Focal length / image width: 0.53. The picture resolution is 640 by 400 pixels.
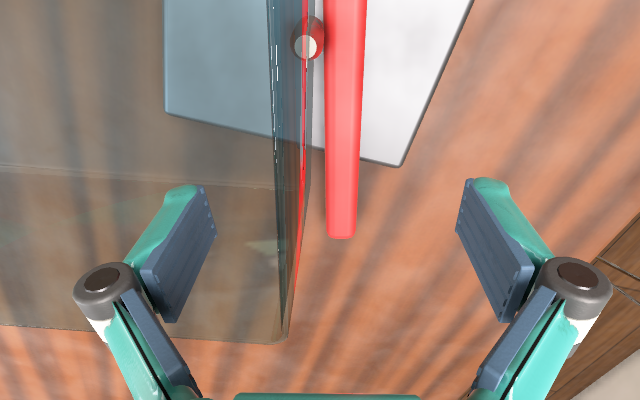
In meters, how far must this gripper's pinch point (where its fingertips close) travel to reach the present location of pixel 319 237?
0.15

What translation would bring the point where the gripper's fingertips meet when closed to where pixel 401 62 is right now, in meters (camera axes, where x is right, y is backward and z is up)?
(0.041, -0.062, 0.080)

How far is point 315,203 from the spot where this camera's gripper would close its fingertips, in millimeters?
128

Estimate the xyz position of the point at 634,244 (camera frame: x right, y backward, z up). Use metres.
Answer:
(1.105, -1.236, -0.156)

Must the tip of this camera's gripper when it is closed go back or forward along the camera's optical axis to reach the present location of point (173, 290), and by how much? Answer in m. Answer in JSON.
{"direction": "back", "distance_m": 0.028}

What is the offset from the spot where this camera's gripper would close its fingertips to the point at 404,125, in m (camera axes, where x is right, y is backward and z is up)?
(0.048, -0.083, 0.049)

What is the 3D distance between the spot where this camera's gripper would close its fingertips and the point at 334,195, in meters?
0.10

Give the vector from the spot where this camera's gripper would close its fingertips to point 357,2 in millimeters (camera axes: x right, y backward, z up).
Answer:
(13, -33, 97)

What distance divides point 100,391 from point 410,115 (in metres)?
0.49

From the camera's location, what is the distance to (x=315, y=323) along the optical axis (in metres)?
0.35

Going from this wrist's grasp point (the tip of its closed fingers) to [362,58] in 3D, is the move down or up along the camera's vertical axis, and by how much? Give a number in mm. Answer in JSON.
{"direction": "up", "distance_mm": 77}

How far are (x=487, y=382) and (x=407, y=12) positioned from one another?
17.6 cm

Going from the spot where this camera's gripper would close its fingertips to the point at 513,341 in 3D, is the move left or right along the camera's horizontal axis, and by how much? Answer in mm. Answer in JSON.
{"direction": "right", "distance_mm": 36}

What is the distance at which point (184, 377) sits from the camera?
76 mm

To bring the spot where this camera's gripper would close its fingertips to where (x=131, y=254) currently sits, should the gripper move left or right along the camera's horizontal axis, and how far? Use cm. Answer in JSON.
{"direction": "left", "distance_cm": 6.0}

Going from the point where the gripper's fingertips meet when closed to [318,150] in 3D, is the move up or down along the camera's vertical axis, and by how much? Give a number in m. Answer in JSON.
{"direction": "up", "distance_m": 0.036}

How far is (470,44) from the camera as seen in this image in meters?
0.20

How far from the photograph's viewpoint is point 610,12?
187 millimetres

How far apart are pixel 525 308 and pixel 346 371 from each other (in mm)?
357

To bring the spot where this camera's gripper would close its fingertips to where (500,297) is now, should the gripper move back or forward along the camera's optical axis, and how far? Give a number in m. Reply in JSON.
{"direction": "back", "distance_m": 0.035}
